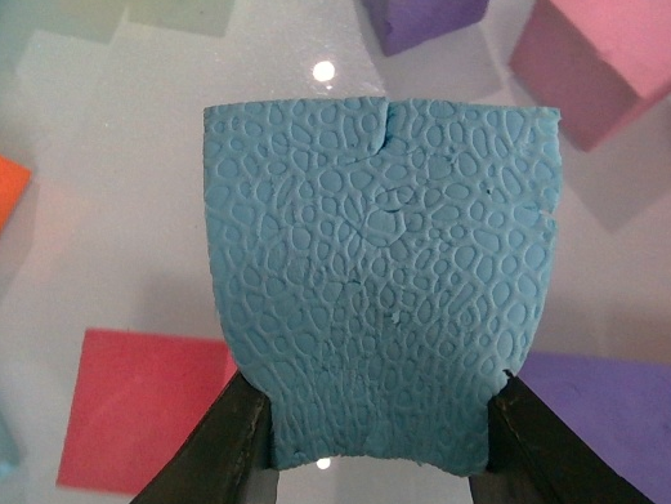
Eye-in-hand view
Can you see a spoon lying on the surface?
No, there is no spoon in view.
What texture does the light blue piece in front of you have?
Its surface is covered in small, rounded, pebble-like cells separated by creases.
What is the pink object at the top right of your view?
A pink block
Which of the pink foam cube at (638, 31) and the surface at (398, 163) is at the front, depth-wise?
the surface at (398, 163)
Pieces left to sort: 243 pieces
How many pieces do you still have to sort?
I still have 243 pieces left to sort.
